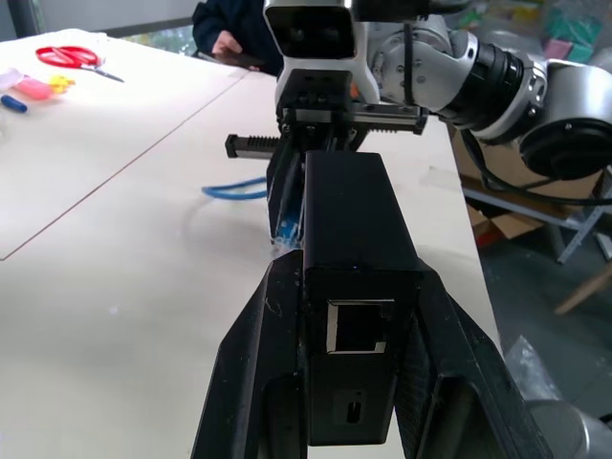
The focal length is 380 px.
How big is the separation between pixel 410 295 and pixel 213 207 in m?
0.312

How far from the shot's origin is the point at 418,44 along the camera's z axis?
0.237m

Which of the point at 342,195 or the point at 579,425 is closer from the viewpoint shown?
the point at 342,195

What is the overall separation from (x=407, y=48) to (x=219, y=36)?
77.4cm

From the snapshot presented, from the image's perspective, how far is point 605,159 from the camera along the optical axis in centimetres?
25.8

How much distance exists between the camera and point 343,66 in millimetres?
202

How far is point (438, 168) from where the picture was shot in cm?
51.3

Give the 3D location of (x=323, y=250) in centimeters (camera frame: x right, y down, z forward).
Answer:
(0.3, 0.3, 7.1)

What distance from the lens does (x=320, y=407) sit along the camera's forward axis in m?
0.078

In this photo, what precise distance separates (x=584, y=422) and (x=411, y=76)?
0.327m

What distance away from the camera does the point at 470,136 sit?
11.49 inches

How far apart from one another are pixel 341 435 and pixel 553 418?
345 millimetres

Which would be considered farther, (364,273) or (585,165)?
(585,165)

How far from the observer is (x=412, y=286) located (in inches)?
2.68

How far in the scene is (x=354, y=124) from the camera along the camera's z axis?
0.213 metres

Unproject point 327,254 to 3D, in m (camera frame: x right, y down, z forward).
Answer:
(0.004, 0.004, 0.070)

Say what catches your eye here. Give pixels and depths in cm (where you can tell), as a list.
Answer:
- blue cable (234, 187)
- small black box (356, 240): 7.4 cm

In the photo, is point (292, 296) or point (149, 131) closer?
point (292, 296)
